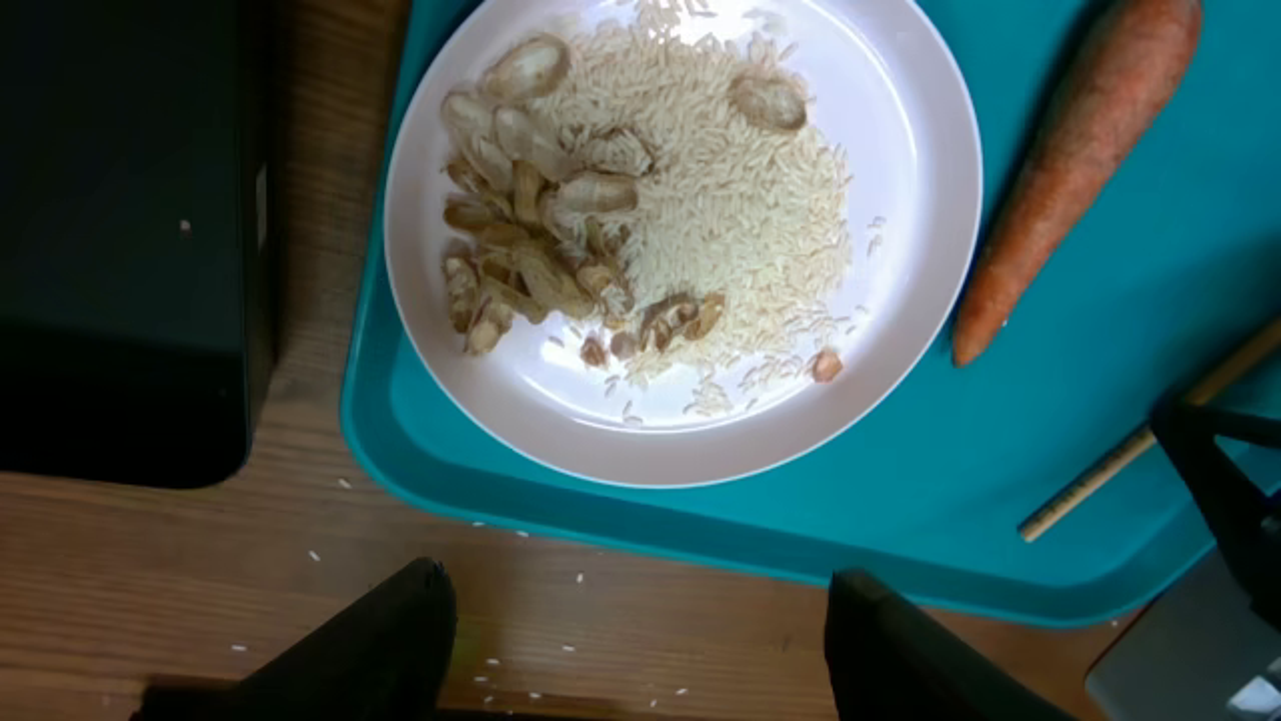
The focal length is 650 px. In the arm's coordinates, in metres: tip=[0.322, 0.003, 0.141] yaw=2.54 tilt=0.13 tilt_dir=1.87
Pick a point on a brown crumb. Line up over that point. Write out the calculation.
Brown crumb: pixel (829, 363)
Going straight down, the gripper lands at: (599, 266)
Gap right in the image ≈ 0.087 m
Gap up in the image ≈ -0.049 m
Image right, in the arm's axes = (cos(yaw), sin(yaw)) = (cos(2.54), sin(2.54)) = (-0.824, 0.566)
Image up, in the arm's axes = (-sin(yaw), cos(yaw)) = (-0.566, -0.824)
Move = gap right * image right + gap up * image up = 0.087 * (-0.824, 0.566) + (-0.049) * (-0.566, -0.824) = (-0.044, 0.090) m
New position = tip + move = (0.322, 0.003) + (-0.044, 0.090) = (0.278, 0.093) m
Distance to move = sqrt((-0.044)^2 + 0.090^2) = 0.100 m
Lined up before the move (within 0.02 m)? 0.100 >= 0.02, so no
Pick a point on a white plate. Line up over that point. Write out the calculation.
White plate: pixel (873, 61)
Going straight down, the gripper lands at: (599, 266)
Gap right in the image ≈ 0.084 m
Gap up in the image ≈ 0.056 m
Image right, in the arm's axes = (cos(yaw), sin(yaw)) = (cos(2.54), sin(2.54)) = (-0.824, 0.566)
Image up, in the arm's axes = (-sin(yaw), cos(yaw)) = (-0.566, -0.824)
Move = gap right * image right + gap up * image up = 0.084 * (-0.824, 0.566) + 0.056 * (-0.566, -0.824) = (-0.101, 0.001) m
New position = tip + move = (0.322, 0.003) + (-0.101, 0.001) = (0.221, 0.004) m
Distance to move = sqrt((-0.101)^2 + 0.001^2) = 0.101 m
Lined up before the move (within 0.02 m)? 0.101 >= 0.02, so no
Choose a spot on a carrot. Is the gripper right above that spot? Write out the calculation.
Carrot: pixel (1113, 91)
Going straight down, the gripper lands at: (599, 266)
Gap right in the image ≈ 0.150 m
Gap up in the image ≈ 0.051 m
Image right, in the arm's axes = (cos(yaw), sin(yaw)) = (cos(2.54), sin(2.54)) = (-0.824, 0.566)
Image up, in the arm's axes = (-sin(yaw), cos(yaw)) = (-0.566, -0.824)
Move = gap right * image right + gap up * image up = 0.150 * (-0.824, 0.566) + 0.051 * (-0.566, -0.824) = (-0.152, 0.043) m
New position = tip + move = (0.322, 0.003) + (-0.152, 0.043) = (0.170, 0.046) m
Distance to move = sqrt((-0.152)^2 + 0.043^2) = 0.158 m
Lined up (within 0.02 m)? 0.158 >= 0.02, so no
